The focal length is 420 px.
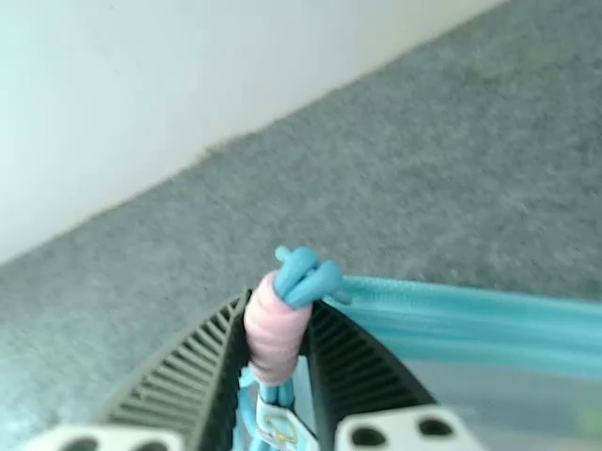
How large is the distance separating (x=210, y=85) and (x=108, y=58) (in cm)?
9.8

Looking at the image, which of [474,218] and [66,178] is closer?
[474,218]

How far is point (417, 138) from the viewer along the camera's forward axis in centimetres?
37.8

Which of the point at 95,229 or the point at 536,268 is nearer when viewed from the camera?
the point at 536,268

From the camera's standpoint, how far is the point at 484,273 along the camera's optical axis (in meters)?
0.283

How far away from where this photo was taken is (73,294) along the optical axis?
379 mm

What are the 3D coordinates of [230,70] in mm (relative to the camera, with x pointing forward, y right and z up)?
(442, -72, 163)

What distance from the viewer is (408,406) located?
76 millimetres

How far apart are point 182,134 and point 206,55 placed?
87 millimetres

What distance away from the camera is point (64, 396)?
31.7 cm

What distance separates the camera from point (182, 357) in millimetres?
93

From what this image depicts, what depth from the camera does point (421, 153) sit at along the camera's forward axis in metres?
0.366

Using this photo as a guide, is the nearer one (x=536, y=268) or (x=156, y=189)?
(x=536, y=268)

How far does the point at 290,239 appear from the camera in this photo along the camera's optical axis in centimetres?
35.0

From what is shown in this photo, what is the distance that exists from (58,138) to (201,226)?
0.542 feet

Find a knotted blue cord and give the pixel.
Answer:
(303, 272)

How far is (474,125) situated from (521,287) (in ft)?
0.526

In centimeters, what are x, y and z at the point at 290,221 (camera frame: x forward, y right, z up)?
(36.2, -0.8, 0.5)
